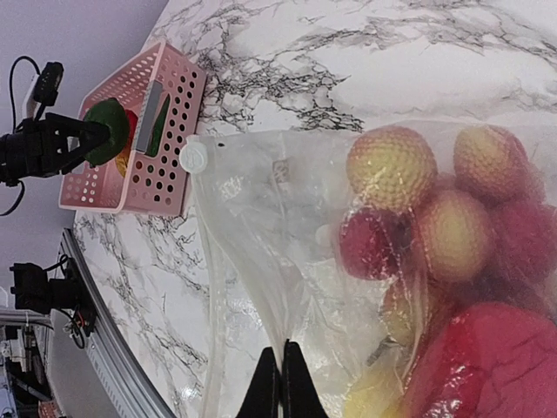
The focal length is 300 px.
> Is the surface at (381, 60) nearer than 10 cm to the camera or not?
No.
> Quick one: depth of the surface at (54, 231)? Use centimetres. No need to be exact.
63 cm.
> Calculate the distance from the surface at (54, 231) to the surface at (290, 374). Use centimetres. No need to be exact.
80 cm.
